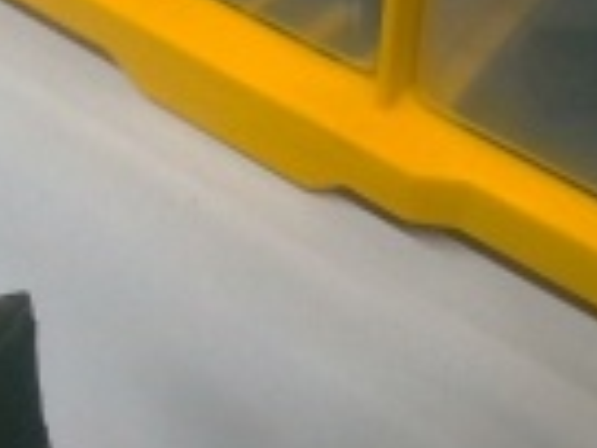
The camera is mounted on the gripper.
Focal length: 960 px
Can you measure point (454,213) to point (322,287) in cm? -> 3.0cm
Estimate the camera's range to point (305,248). I need it in cm. -> 19.5cm
Would you say point (41,173) sits under 39cm away from the camera? -> Yes
For this image, determine the depth of point (454,213). I need it in cm. -> 18.1cm
How far into the scene is point (370,305), counting from the camera in cm? -> 18.6cm
How far is point (322,287) from me, looking through this camera in cm? -> 18.9cm
